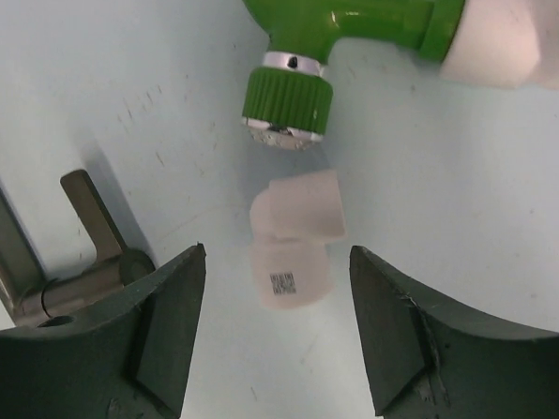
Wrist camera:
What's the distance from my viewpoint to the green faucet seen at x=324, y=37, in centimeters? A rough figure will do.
It's roughly 15 cm from the lens.
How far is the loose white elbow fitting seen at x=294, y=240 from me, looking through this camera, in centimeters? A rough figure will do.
About 17 cm.
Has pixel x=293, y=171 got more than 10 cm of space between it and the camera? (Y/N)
Y
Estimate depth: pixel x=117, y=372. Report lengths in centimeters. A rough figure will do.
Roughly 7 cm from the viewpoint.
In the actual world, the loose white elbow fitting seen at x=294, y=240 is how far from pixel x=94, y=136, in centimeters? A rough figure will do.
They're about 13 cm apart.
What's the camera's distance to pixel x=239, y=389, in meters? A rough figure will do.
Roughly 0.22 m.
